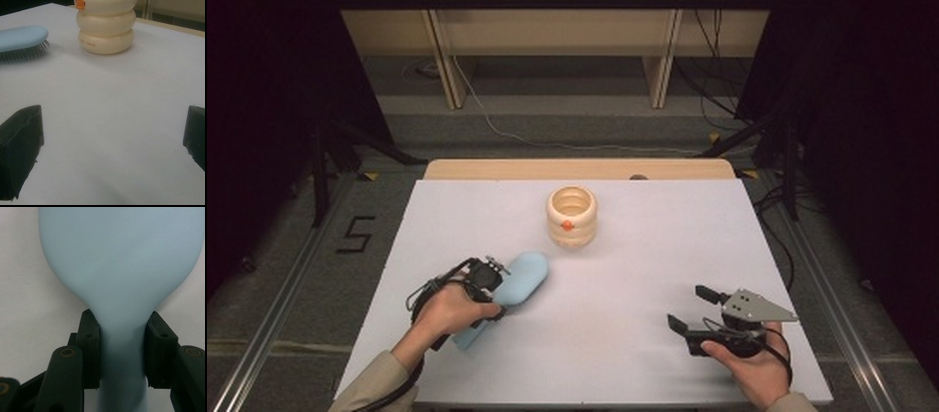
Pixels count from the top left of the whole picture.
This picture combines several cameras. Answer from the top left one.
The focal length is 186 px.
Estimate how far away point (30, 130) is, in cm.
7.9
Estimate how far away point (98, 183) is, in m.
0.157
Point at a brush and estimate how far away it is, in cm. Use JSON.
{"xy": [15, 37], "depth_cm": 30.5}
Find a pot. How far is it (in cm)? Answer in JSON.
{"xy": [106, 25], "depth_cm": 29.4}
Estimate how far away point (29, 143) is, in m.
0.078
